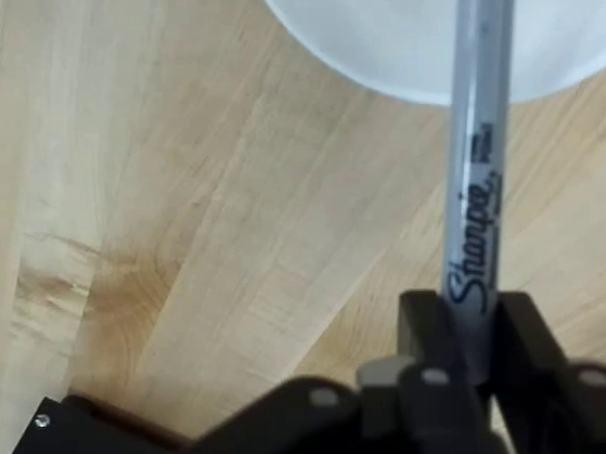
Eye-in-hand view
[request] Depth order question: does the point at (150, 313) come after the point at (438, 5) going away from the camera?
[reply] Yep.
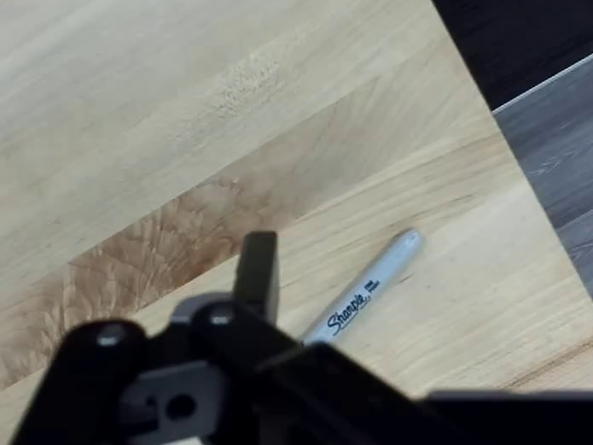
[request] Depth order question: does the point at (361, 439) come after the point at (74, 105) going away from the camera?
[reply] Nope.
